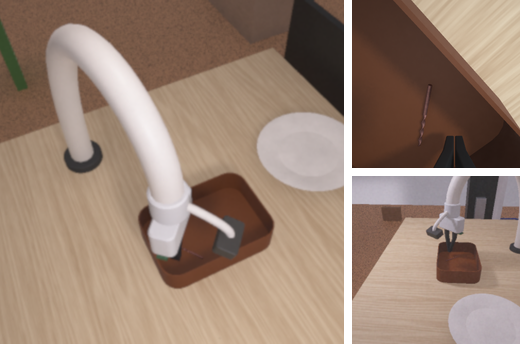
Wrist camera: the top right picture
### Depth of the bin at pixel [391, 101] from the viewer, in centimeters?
In camera coordinates, the bin at pixel [391, 101] has a depth of 15 centimeters.

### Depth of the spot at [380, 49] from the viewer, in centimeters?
In camera coordinates, the spot at [380, 49] has a depth of 13 centimeters.

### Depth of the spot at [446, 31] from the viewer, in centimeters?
In camera coordinates, the spot at [446, 31] has a depth of 13 centimeters.

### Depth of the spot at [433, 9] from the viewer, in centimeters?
In camera coordinates, the spot at [433, 9] has a depth of 12 centimeters.

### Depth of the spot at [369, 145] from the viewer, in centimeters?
In camera coordinates, the spot at [369, 145] has a depth of 17 centimeters.

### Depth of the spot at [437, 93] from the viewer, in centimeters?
In camera coordinates, the spot at [437, 93] has a depth of 14 centimeters.

